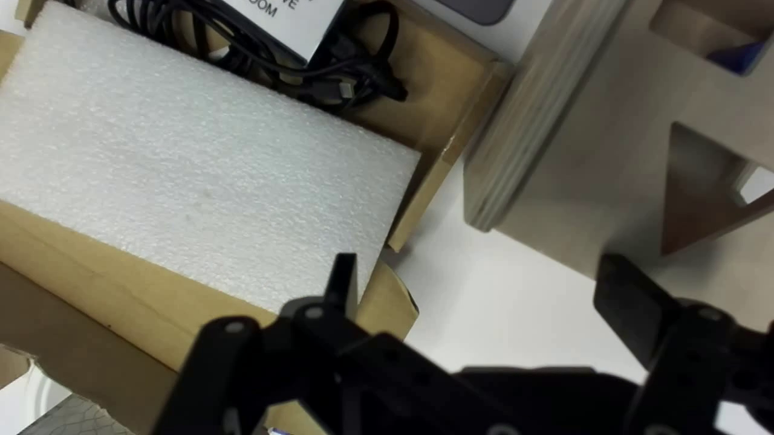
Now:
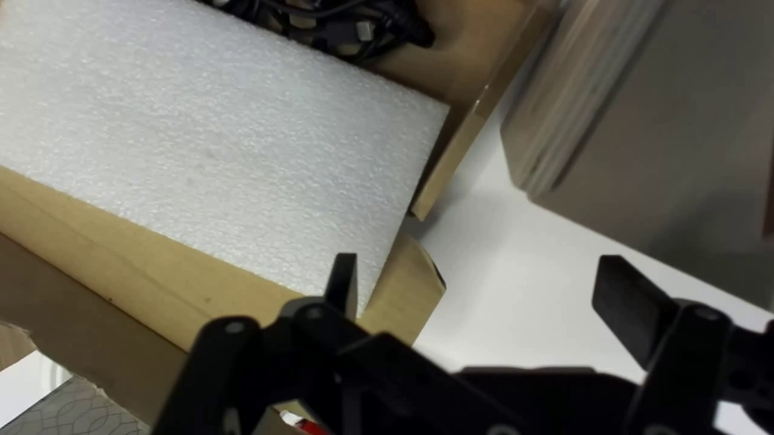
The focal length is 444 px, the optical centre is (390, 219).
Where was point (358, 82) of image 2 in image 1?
[340, 131]
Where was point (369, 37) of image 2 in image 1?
[350, 95]
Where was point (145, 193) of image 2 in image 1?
[146, 228]
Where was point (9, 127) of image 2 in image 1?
[20, 168]
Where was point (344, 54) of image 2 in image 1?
[328, 103]
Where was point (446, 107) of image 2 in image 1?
[418, 154]
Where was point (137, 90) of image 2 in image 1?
[141, 136]
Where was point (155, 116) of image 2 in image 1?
[157, 160]
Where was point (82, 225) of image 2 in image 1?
[84, 258]
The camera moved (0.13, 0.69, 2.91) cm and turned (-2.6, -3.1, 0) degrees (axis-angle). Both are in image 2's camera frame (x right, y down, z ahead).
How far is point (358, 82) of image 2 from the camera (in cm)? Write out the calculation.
Match in image 1: (340, 131)
Lens distortion: small
Corrected for the turn = (340, 131) rotated by (2.6, 3.1, 0) degrees = (364, 110)
Parallax in y = 110 − 82 = 28 px
Pixels from centre = 110 − 219 = -109 px
Depth = (focal length × move down − pixels from centre × move ahead) ÷ parallax = (444 × 0.69 − (-109) × 2.91) ÷ 28 = (306.36 − (-317.19)) ÷ 28 = 623.55 ÷ 28 = 22.3 cm
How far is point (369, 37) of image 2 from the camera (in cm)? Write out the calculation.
Match in image 1: (350, 95)
Lens distortion: small
Corrected for the turn = (350, 95) rotated by (2.6, 3.1, 0) degrees = (374, 73)
Parallax in y = 73 − 37 = 36 px
Pixels from centre = 73 − 219 = -146 px
Depth = (focal length × move down − pixels from centre × move ahead) ÷ parallax = (444 × 0.69 − (-146) × 2.91) ÷ 36 = (306.36 − (-424.86)) ÷ 36 = 731.22 ÷ 36 = 20.3 cm
